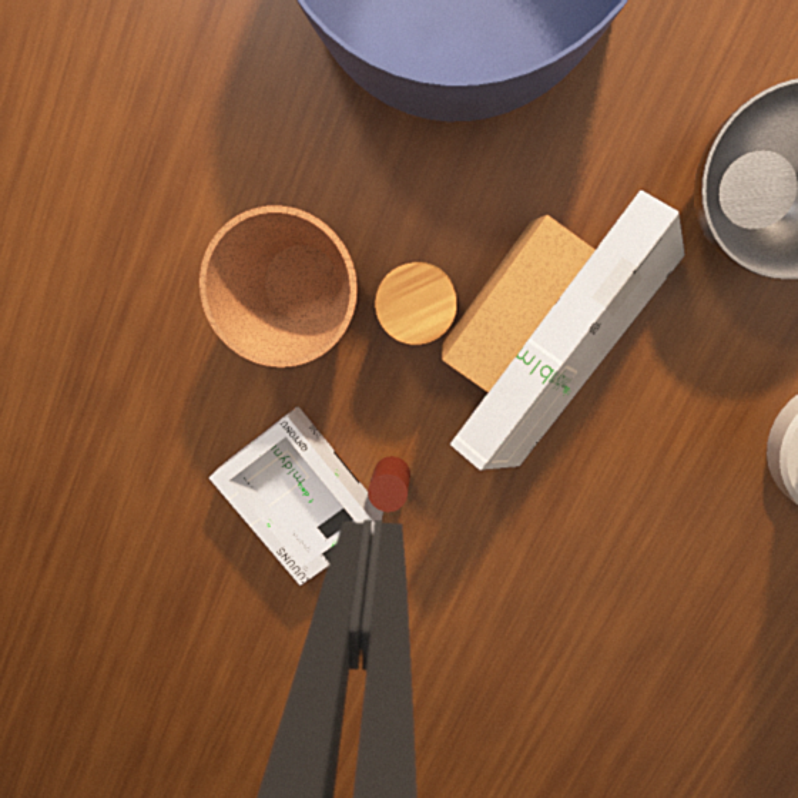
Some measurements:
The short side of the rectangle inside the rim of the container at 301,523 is 0.048 m.
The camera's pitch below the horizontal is 77°.
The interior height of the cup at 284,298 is 0.064 m.
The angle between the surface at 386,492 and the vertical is 90°.
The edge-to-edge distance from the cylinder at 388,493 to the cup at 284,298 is 0.087 m.
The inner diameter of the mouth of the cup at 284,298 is 0.080 m.
